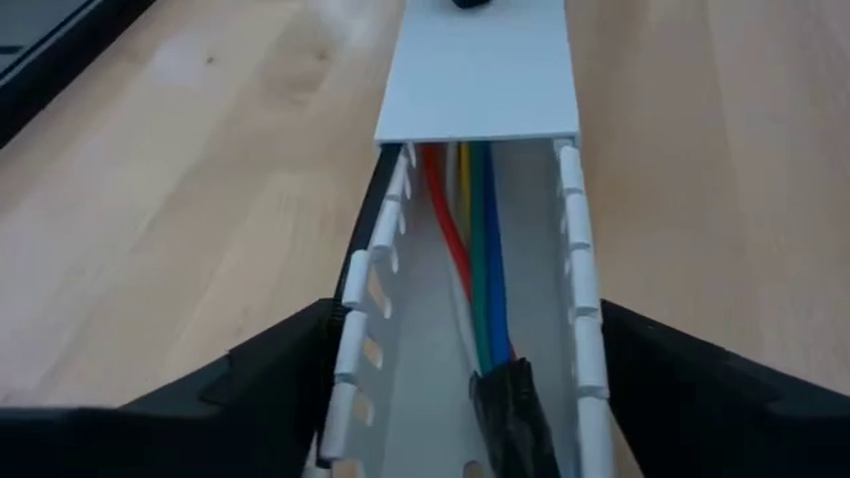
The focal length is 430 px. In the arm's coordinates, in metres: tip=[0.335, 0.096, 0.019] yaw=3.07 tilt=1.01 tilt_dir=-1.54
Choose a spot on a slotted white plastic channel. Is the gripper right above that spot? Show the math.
Slotted white plastic channel: at (480, 80)
Spot straight below the gripper: (472, 340)
Error right in the image ~ 0.009 m
Error up in the image ~ 0.065 m
Image right, in the arm's axes = (cos(yaw), sin(yaw)) = (cos(3.07), sin(3.07)) = (-0.997, 0.072)
Image up, in the arm's axes = (-sin(yaw), cos(yaw)) = (-0.072, -0.997)
Move = error right * image right + error up * image up = 0.009 * (-0.997, 0.072) + 0.065 * (-0.072, -0.997) = (-0.014, -0.064) m
Goal = tip + move = (0.335, 0.096) + (-0.014, -0.064) = (0.321, 0.032) m
Length of the move = sqrt((-0.014)**2 + (-0.064)**2) = 0.066 m
Lined up (within 0.02 m)? 0.066 >= 0.02, so no
